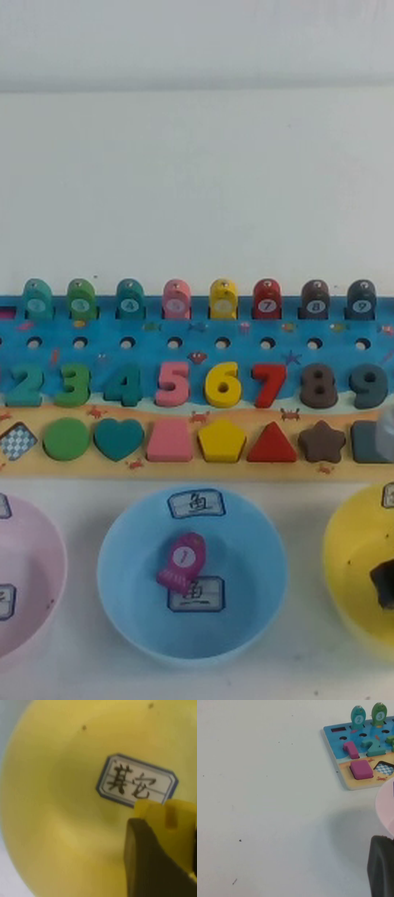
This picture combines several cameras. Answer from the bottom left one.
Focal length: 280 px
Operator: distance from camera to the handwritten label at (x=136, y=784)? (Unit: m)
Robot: I'd estimate 0.15 meters.
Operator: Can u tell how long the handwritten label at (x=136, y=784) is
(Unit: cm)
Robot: close to 4 centimeters
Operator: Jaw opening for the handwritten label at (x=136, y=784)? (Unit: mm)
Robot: 24 millimeters wide.
